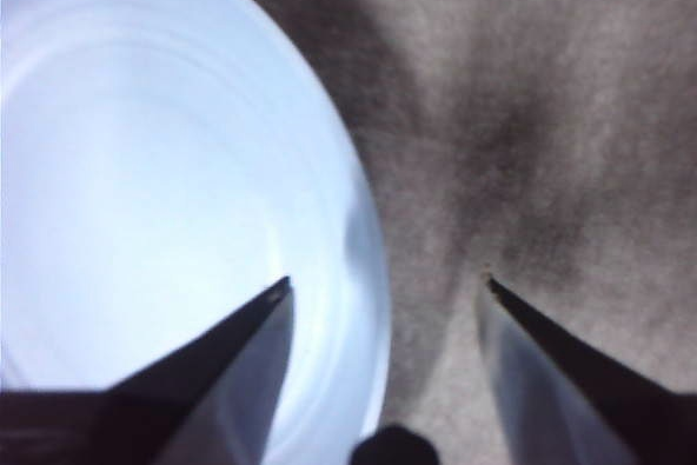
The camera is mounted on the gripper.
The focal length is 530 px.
Should the end effector go left or right so it's aligned with the plate at [181, 166]? -> left
From the tips of the fingers, how far forward along the approach axis is the plate at [181, 166]? Use centimetres. No need to be exact. -> 5
Please report the up or down distance, in the wrist camera image, between the gripper's pointing line and the plate at [181, 166]. Use centimetres. No need to be exact. Use signs: + is down. -> -2
